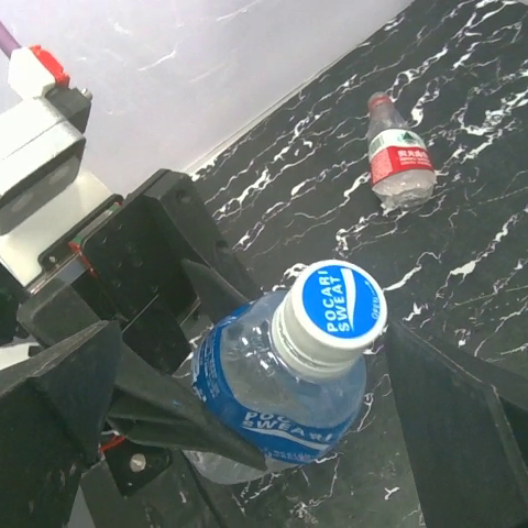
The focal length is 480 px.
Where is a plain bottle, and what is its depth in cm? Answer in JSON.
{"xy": [278, 362], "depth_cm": 16.0}
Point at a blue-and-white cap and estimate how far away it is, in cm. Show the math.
Pixel: (330, 318)
Opposite edges: (299, 367), (362, 269)
Apparent size = sqrt((362 - 299)**2 + (367 - 269)**2) = 117 px
Actual size ~ 3.6 cm
Distance from the camera = focal length * actual size / apparent size = 480 * 3.6 / 117 = 14.8 cm
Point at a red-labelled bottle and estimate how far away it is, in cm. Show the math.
Pixel: (402, 165)
Opposite edges: (369, 152), (425, 147)
Apparent size = sqrt((425 - 369)**2 + (152 - 147)**2) = 56 px
Actual size ~ 6.6 cm
Distance from the camera = focal length * actual size / apparent size = 480 * 6.6 / 56 = 56.6 cm
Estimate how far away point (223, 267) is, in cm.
23.4
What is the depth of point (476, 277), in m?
0.51
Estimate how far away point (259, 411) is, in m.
0.17
